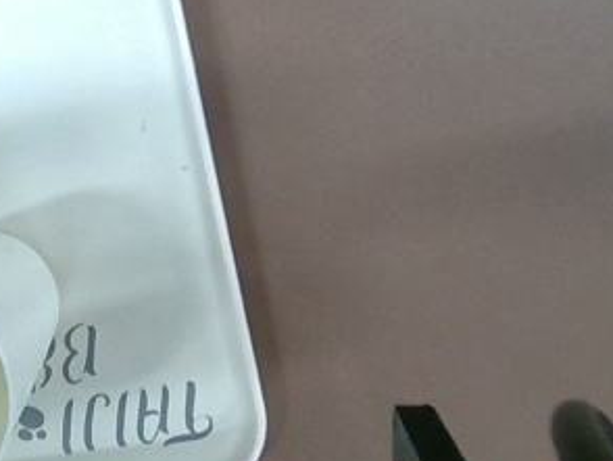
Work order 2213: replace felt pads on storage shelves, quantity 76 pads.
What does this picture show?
A white tray with dark lettering and a paw print lies on a brownish surface, with a white rounded object on it at the left edge and dark gripper tips at the bottom.
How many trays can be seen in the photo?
There is one tray in the photo.
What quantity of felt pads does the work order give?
76 pads
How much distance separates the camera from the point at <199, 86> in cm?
Relative to the camera, the point at <199, 86> sits at a depth of 29.7 centimeters.
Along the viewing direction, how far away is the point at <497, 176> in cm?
In camera coordinates, the point at <497, 176> has a depth of 30.8 centimeters.
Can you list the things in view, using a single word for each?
Tray, cup-like, lettering, pawprint, surface, gripper
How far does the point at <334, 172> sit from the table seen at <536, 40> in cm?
A straight line from the table seen at <536, 40> to the point at <334, 172> would be 8.7 centimeters long.
